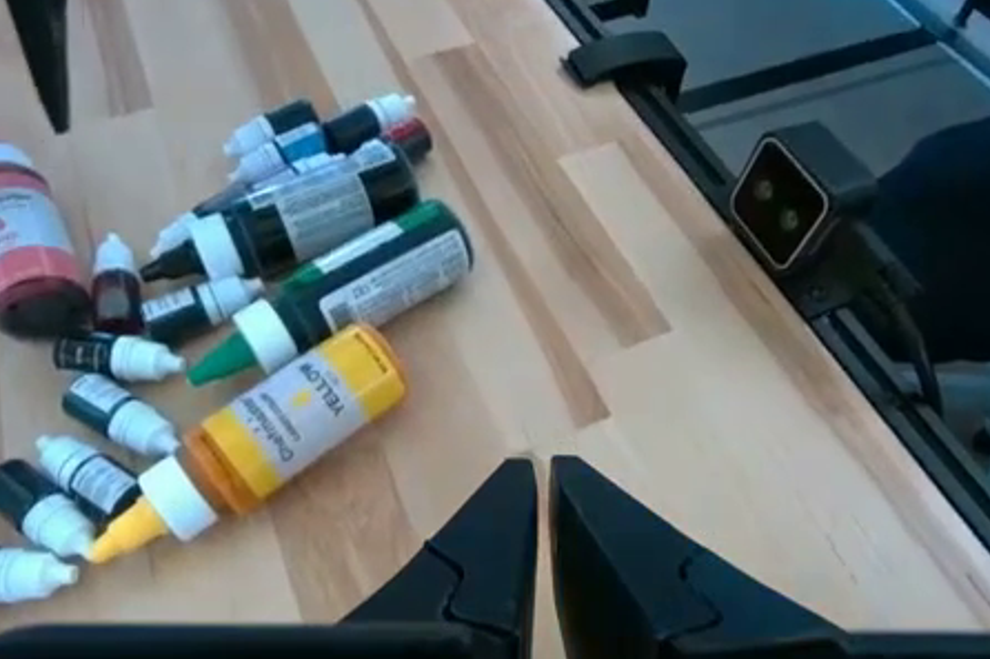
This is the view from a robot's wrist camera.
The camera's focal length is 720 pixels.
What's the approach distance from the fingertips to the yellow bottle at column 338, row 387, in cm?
Approx. 13.8 cm
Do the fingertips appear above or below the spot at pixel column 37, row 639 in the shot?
Above
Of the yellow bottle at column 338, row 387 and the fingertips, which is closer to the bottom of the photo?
The fingertips
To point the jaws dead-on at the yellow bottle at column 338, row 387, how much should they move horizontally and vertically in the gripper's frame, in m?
Left by 0.060 m / down by 0.037 m
